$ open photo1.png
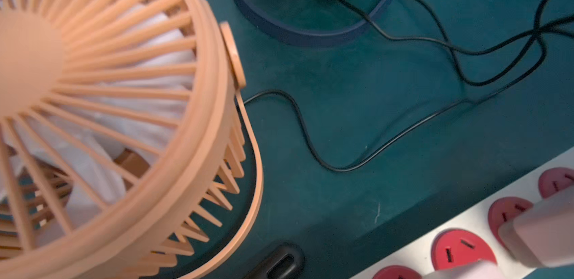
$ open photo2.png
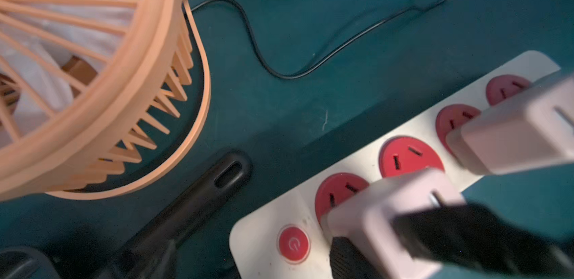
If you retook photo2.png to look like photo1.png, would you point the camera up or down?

up

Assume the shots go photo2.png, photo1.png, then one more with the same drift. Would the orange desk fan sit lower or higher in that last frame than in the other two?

lower

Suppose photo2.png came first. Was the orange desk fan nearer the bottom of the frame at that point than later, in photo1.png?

no

